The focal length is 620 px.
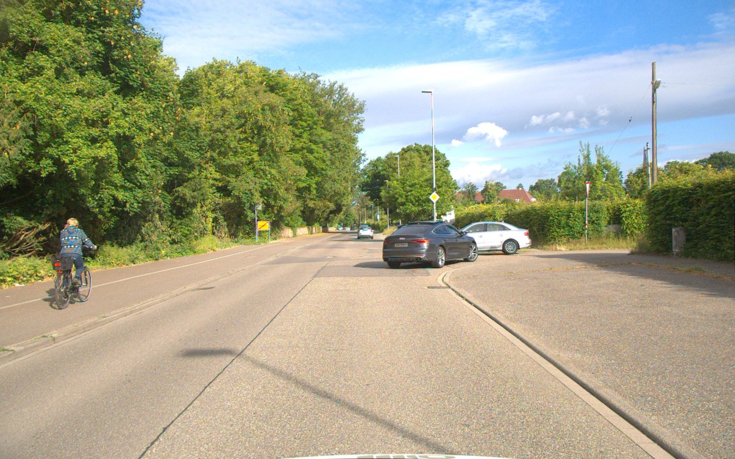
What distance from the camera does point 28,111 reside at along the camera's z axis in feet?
52.9

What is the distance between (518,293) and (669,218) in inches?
324

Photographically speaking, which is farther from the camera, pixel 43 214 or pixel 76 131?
pixel 43 214

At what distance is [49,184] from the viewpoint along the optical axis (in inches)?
831

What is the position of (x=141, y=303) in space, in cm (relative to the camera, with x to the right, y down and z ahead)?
(-501, 159, 1335)

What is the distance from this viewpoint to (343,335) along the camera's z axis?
8434mm

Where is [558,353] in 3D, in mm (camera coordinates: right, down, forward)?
(2141, 1404, 7145)

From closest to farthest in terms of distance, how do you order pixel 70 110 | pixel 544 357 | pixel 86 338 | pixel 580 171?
pixel 544 357, pixel 86 338, pixel 70 110, pixel 580 171

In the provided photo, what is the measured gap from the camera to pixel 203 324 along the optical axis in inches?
398

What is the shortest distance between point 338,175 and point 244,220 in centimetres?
2704

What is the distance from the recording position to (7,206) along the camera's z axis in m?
20.0

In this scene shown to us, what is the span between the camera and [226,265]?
25531mm

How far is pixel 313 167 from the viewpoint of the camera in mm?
69253

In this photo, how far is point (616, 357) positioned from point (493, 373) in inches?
58.0

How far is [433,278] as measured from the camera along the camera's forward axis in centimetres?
1680

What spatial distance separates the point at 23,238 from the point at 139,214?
22.8 feet

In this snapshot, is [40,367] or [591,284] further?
[591,284]

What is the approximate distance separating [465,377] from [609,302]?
5326mm

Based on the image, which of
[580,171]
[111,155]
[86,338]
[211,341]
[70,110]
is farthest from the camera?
[580,171]

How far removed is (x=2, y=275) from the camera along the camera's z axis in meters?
15.0

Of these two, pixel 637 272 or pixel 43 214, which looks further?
pixel 43 214

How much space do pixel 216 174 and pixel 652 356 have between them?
1725 inches

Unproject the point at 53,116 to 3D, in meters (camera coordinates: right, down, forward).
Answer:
(-8.58, -2.80, 16.56)
